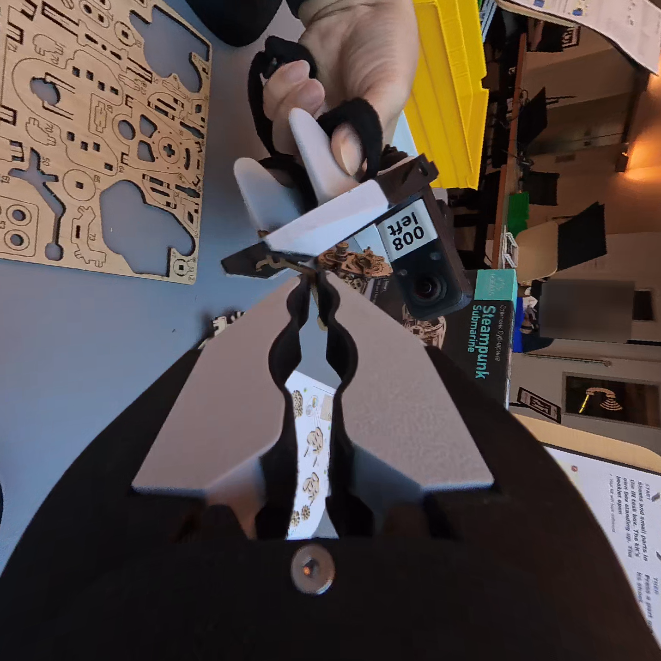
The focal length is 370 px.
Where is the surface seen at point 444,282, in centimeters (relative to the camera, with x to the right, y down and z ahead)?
(7.6, -3.4, 25.2)

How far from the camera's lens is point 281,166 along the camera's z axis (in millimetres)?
205

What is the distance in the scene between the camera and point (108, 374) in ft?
0.66

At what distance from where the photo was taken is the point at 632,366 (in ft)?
13.48

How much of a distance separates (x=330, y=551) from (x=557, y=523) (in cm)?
3.7

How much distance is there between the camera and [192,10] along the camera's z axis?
227 mm

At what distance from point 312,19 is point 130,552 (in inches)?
10.49

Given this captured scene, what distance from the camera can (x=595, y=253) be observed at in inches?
70.98

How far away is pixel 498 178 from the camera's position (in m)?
2.39

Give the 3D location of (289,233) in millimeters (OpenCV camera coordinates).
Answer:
(-15, -36, 131)

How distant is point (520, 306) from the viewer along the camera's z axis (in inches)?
84.64

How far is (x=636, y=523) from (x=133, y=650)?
535mm

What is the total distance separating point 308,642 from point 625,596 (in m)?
0.04

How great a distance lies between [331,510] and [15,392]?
346 millimetres

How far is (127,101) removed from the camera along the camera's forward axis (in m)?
0.19

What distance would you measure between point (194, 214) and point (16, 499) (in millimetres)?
178

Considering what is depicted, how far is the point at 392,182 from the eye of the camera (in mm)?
166

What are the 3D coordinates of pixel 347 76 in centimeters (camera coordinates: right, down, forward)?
(0.9, -14.6, 20.3)
